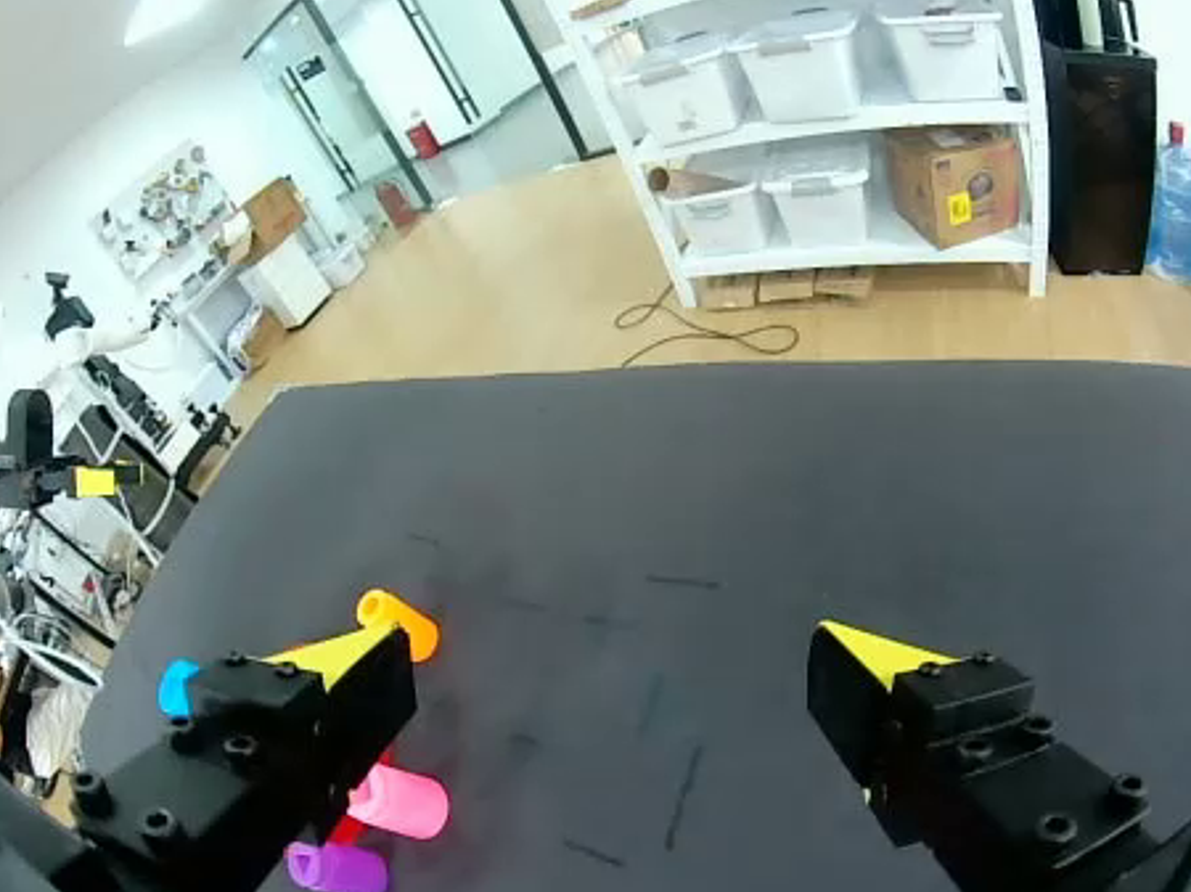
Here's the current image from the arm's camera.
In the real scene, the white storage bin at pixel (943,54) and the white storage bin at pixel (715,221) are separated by 80 centimeters, point to point.
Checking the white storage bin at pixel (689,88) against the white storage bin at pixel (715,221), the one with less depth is the white storage bin at pixel (689,88).
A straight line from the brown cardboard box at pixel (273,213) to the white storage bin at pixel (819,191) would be 379 centimeters long.
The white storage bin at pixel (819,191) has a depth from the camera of 128 centimeters.
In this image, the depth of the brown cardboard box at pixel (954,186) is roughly 111 centimeters.
